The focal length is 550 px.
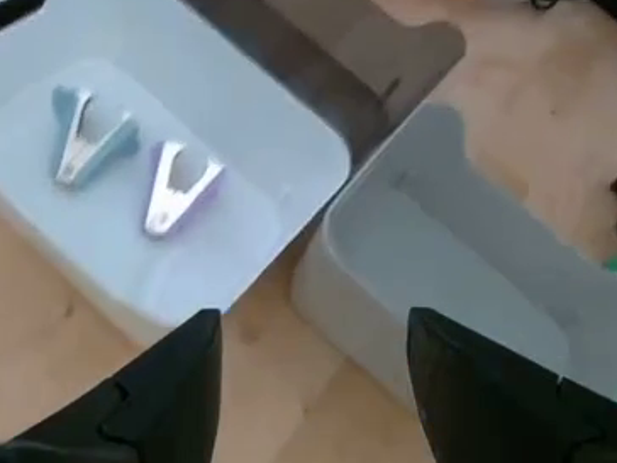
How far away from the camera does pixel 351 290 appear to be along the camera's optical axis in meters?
0.27

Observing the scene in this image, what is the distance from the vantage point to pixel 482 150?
1.459 feet

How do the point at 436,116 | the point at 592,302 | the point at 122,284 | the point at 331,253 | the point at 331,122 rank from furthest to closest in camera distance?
1. the point at 331,122
2. the point at 592,302
3. the point at 436,116
4. the point at 122,284
5. the point at 331,253

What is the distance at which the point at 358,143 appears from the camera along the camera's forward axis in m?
0.40

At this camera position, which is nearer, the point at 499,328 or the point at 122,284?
the point at 122,284

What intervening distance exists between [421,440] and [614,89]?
40.5 cm

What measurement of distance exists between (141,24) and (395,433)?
0.28 meters

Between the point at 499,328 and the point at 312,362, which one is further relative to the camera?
the point at 499,328

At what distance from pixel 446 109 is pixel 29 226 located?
0.777 ft

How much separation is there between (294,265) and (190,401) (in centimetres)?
26.4

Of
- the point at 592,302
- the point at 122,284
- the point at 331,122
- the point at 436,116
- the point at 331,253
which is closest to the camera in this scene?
the point at 331,253

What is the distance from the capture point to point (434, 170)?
0.37 metres

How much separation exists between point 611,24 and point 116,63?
51.1 cm

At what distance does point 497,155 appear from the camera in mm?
447

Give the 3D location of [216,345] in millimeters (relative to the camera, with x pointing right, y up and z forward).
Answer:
(-15, -19, 90)

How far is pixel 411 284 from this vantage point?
1.193 ft

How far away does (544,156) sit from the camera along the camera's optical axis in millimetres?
466

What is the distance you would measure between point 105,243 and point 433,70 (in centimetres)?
24.2

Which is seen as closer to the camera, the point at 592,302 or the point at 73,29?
the point at 73,29

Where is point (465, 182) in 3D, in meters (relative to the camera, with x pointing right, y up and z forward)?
(0.099, 0.031, 0.359)

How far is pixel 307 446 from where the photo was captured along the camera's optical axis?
11.68 inches

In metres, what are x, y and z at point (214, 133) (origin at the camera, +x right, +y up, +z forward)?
(-0.060, 0.062, 0.341)

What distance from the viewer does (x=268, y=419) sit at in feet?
0.97
